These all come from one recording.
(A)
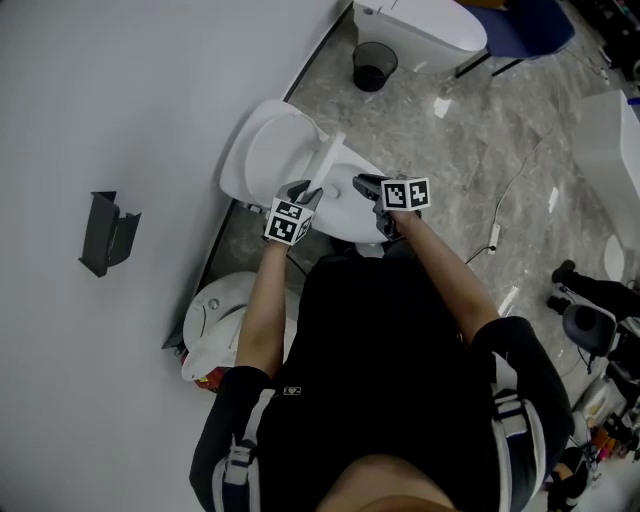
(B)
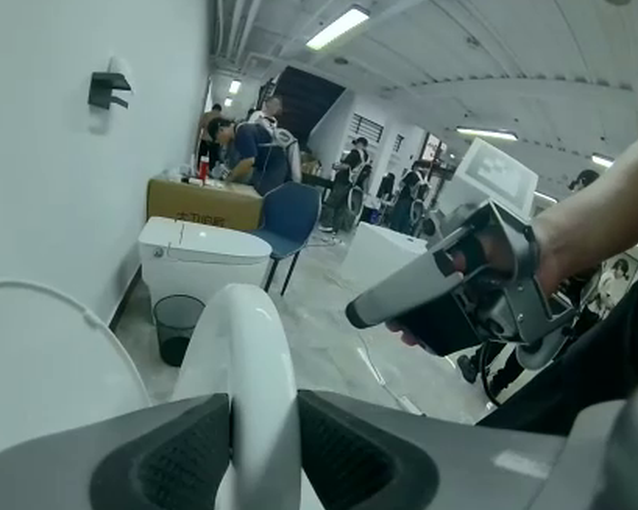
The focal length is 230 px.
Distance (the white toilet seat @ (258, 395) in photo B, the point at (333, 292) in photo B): 200.4 cm
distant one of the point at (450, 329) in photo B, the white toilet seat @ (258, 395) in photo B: the point at (450, 329) in photo B
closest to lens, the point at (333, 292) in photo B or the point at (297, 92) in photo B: the point at (333, 292) in photo B
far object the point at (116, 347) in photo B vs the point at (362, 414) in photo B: the point at (116, 347) in photo B
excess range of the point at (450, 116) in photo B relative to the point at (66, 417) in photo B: 384.2 cm
